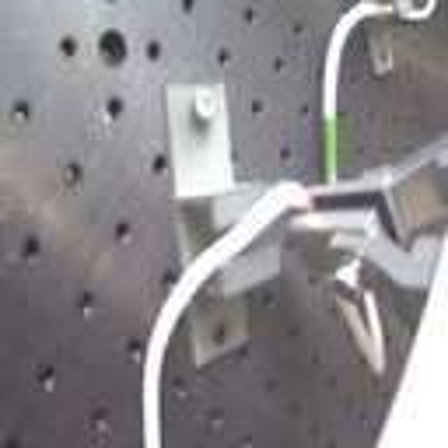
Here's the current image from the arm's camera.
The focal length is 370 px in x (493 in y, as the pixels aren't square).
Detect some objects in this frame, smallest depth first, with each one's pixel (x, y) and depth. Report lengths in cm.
- silver metal bracket: [208, 197]; 12.5 cm
- black perforated metal panel: [89, 243]; 12.5 cm
- silver bolt: [204, 99]; 14.6 cm

